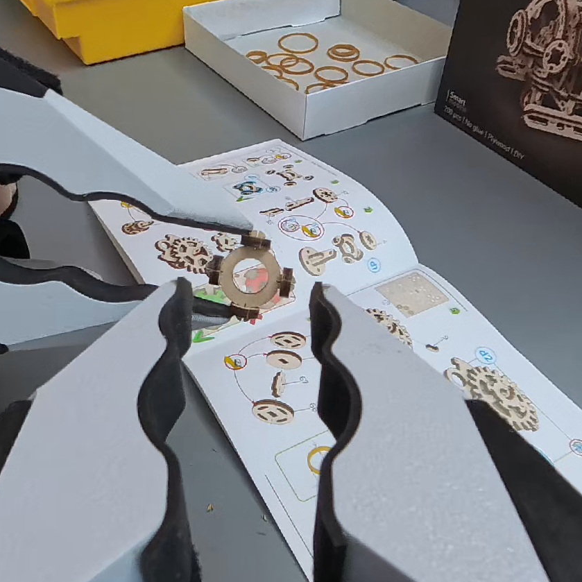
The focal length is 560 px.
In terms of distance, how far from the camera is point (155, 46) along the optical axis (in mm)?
498

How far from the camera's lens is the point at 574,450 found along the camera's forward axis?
0.23 m

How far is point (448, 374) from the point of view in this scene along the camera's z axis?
0.25 m

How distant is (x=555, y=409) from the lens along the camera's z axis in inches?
9.69

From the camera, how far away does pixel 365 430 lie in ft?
0.28

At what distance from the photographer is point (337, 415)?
104mm

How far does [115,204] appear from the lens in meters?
0.33

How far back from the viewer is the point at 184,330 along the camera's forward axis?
0.421 feet
